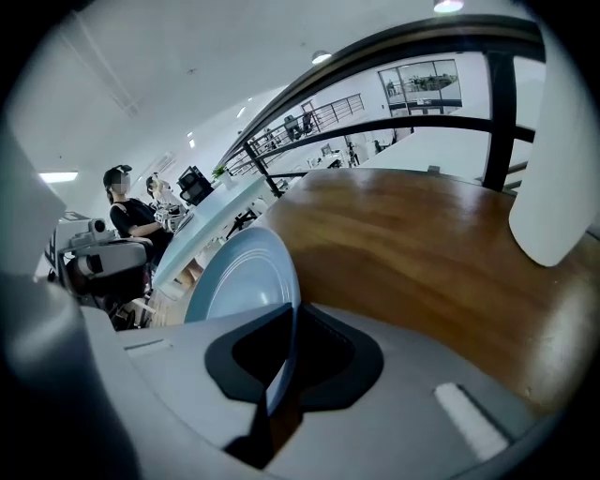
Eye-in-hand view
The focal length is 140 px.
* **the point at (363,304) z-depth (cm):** 12.8
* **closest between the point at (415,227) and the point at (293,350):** point at (293,350)
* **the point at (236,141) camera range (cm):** 103.7
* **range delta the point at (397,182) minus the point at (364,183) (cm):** -4.1
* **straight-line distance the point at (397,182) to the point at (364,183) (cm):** 6.2
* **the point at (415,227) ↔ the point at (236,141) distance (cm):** 138.4
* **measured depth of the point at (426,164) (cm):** 129.5
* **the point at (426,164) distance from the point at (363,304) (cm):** 207.7
